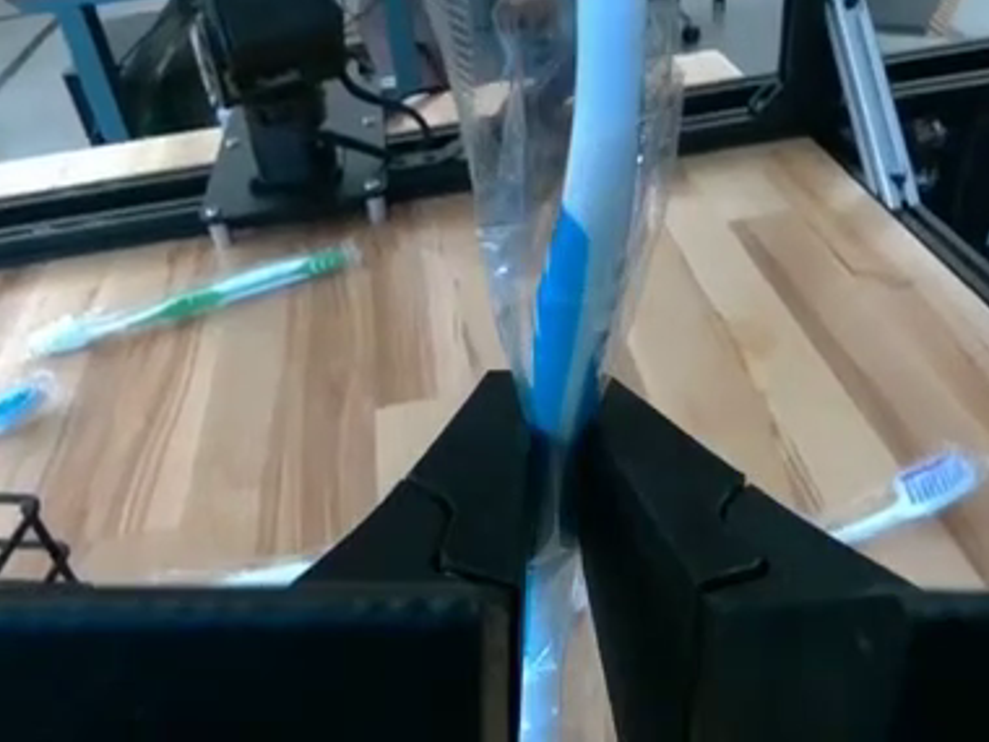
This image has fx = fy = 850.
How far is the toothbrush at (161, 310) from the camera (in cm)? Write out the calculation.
Actual size: about 19.6 cm
Opposite edges: (31, 347), (357, 255)
Size in the image = sqrt((357 - 31)^2 + (347 - 255)^2) = 339 px
Depth = focal length * actual size / size in the image = 850 * 19.6 / 339 = 49.1 cm
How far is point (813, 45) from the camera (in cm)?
54.6
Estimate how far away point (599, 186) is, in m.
0.09
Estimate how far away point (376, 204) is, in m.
0.55
